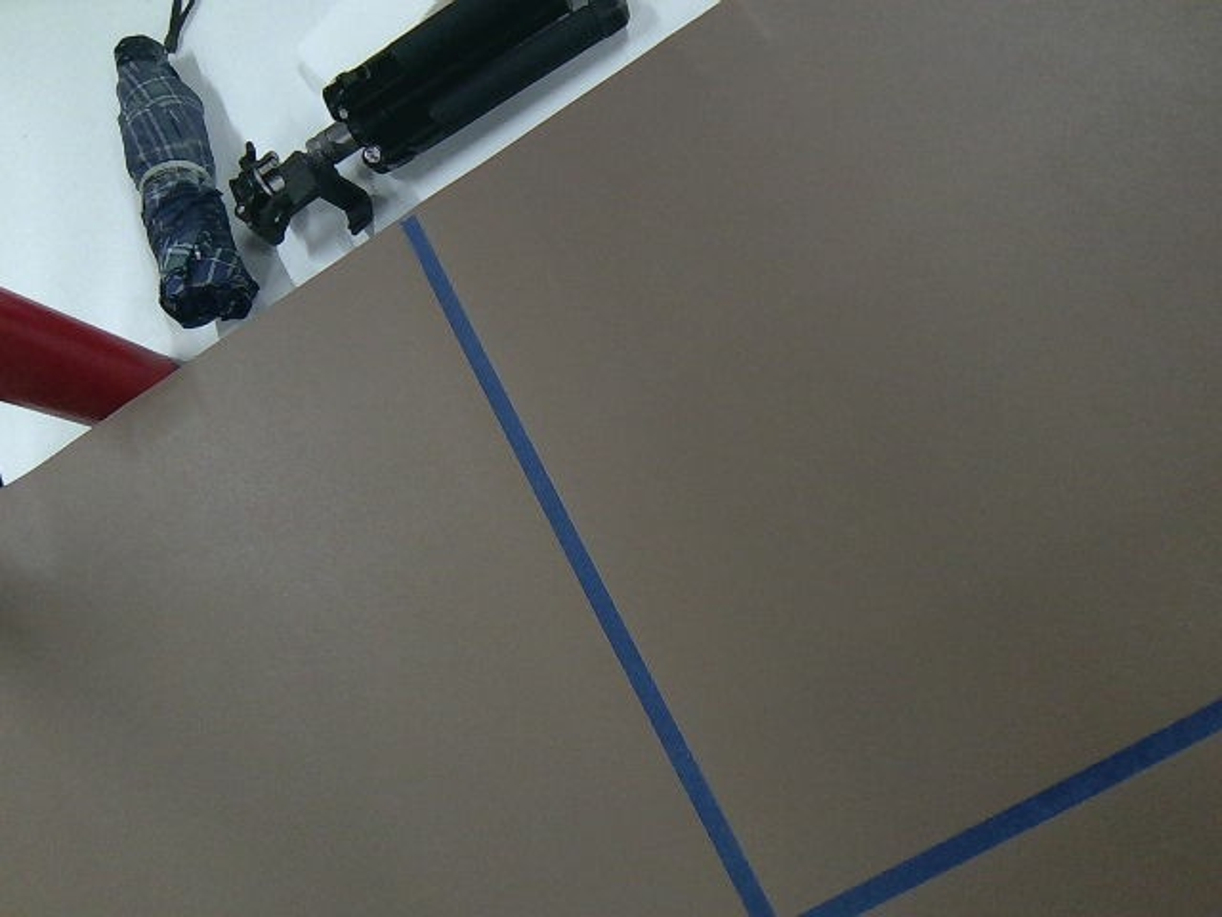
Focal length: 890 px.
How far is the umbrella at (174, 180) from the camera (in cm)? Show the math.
Real span ≈ 5.0 cm
Opposite edges: (140, 189), (214, 170)
Span in the image = sqrt((214 - 140)^2 + (189 - 170)^2) = 76 px
Distance = focal length * real span / span in the image = 890 * 5.0 / 76 = 58.6 cm
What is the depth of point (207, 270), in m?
0.589
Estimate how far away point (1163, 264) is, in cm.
38.0
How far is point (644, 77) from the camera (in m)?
0.468
